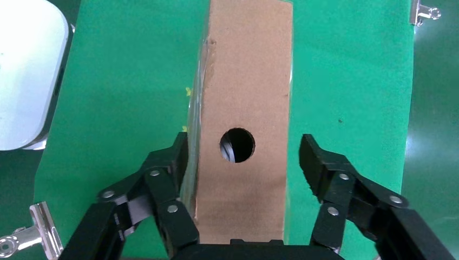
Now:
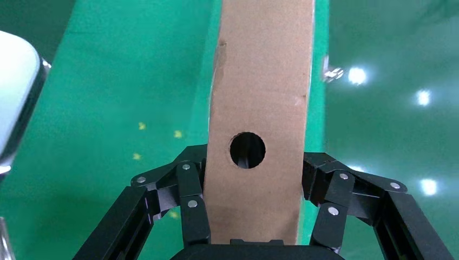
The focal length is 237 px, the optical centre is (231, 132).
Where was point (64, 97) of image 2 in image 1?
[96, 58]
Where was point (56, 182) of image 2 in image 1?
[97, 162]
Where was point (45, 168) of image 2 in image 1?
[83, 146]
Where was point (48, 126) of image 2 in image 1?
[82, 95]
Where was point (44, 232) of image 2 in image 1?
hidden
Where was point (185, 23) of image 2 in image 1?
out of view
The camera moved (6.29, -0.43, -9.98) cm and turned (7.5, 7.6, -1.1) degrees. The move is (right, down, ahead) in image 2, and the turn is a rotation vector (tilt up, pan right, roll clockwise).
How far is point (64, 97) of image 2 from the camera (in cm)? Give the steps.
Same point in image 1: (96, 58)
Lens distortion: small
Without the rotation = (96, 58) rotated by (-7.5, -7.6, 1.1) degrees = (58, 83)
Disparity in y = 83 - 97 = -14 px
Pixels from centre = 83 - 132 = -49 px
Depth = (focal length × move down - pixels from centre × move ahead) / disparity = (237 × (-0.43) - (-49) × (-9.98)) / (-14) = (-101.91 - 489.02) / (-14) = -590.93 / (-14) = 42.2 cm
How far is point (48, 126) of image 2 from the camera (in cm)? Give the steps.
Same point in image 1: (82, 95)
Lens distortion: small
Without the rotation = (82, 95) rotated by (-7.5, -7.6, 1.1) degrees = (37, 121)
Disparity in x = 37 - 48 = -11 px
Pixels from centre = 37 - 231 = -194 px
Depth = (focal length × move right - pixels from centre × move ahead) / disparity = (237 × 6.29 - (-194) × (-9.98)) / (-11) = (1490.73 - 1936.12) / (-11) = -445.39 / (-11) = 40.5 cm
